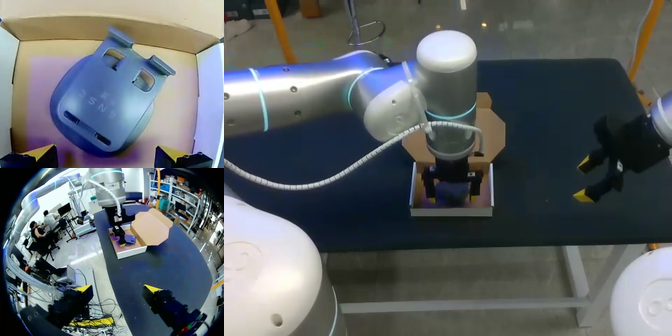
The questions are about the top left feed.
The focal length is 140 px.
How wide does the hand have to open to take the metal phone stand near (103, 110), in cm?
about 7.9 cm
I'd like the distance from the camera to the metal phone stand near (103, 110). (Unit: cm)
about 10.1 cm
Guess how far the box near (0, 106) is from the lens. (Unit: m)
about 0.106 m
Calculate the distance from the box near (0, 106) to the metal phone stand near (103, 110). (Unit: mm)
about 96 mm
